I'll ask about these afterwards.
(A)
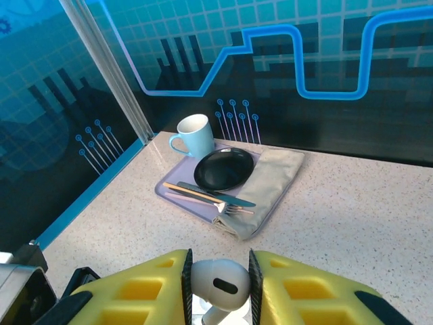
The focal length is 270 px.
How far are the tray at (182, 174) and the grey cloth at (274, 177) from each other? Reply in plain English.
The straight-line distance between the tray at (182, 174) and the grey cloth at (274, 177) is 251 mm.
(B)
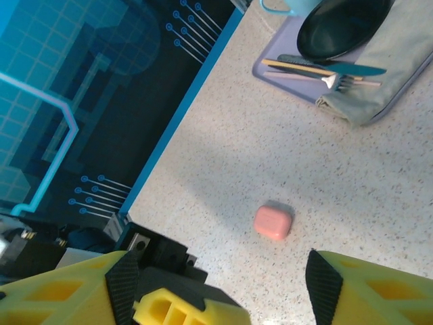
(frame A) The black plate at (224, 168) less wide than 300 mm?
yes
